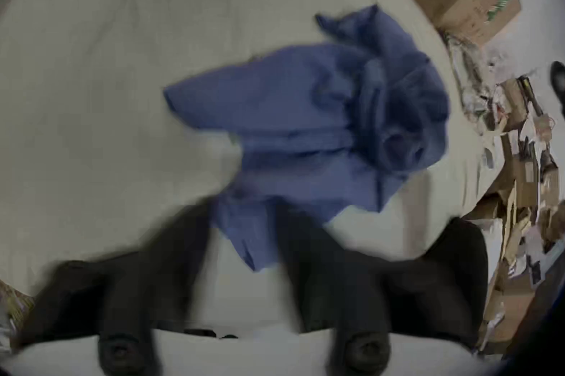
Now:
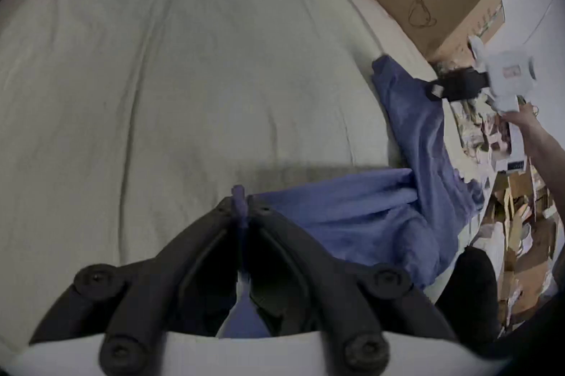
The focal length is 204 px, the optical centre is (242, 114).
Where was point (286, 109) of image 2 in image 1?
[249, 1]
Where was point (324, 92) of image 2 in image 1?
out of view
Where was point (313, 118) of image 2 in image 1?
[275, 10]
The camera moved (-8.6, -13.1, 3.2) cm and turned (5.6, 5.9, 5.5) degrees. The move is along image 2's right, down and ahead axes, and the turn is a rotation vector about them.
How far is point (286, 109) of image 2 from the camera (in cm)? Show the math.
Match in image 1: (249, 1)
Lens distortion: too large to triangulate
Depth by eye ≈ 24.9 cm
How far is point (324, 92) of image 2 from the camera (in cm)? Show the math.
Match in image 1: out of view, so can't triangulate
Depth by eye ≈ 28.4 cm
